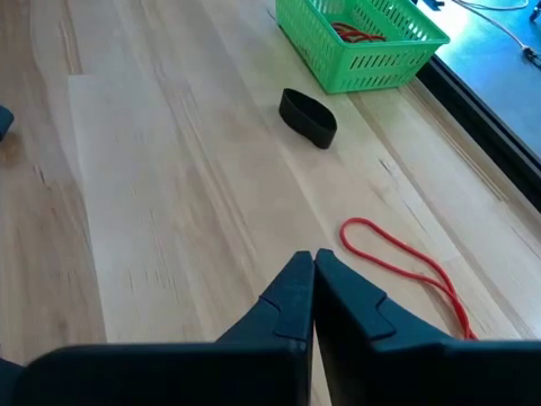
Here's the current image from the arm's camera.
Operator: Which of the two, the surface at (225, 53) or the surface at (363, 291), is further from the camera?
Robot: Looks like the surface at (225, 53).
Operator: Which of the two, the surface at (103, 290) or the surface at (309, 58), is further from the camera?
Robot: Looks like the surface at (309, 58).
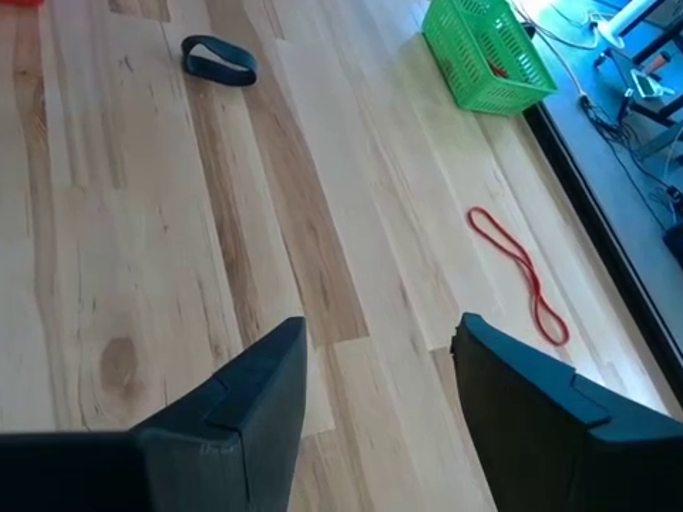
Operator: Which of the two, the surface at (672, 194) or the surface at (417, 273), is further from the camera?
Robot: Looks like the surface at (672, 194).
Operator: Which of the two, the surface at (629, 191) or the surface at (259, 228), is further from the camera?
Robot: Looks like the surface at (629, 191).
